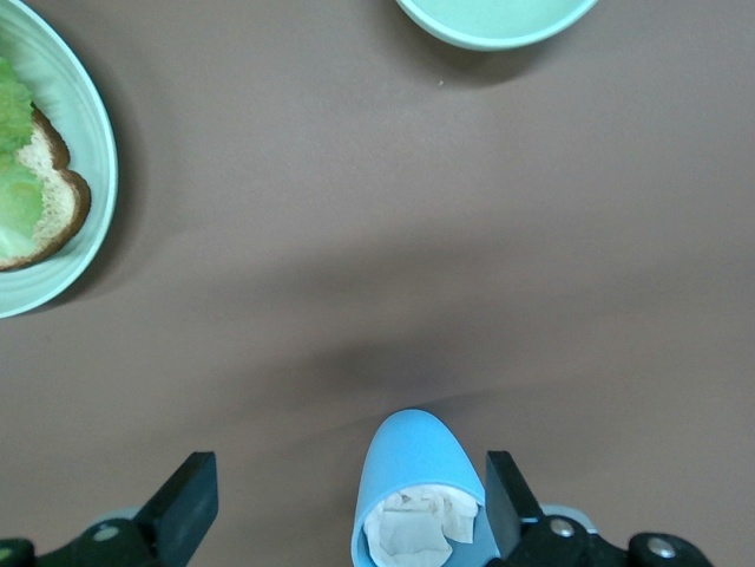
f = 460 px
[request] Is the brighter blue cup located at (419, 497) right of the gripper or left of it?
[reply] The brighter blue cup located at (419, 497)? right.
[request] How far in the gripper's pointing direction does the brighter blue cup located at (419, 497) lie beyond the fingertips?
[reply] The brighter blue cup located at (419, 497): 95 mm.
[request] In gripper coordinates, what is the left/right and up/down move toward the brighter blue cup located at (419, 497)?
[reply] The gripper should go 32 mm to the right and 68 mm down.
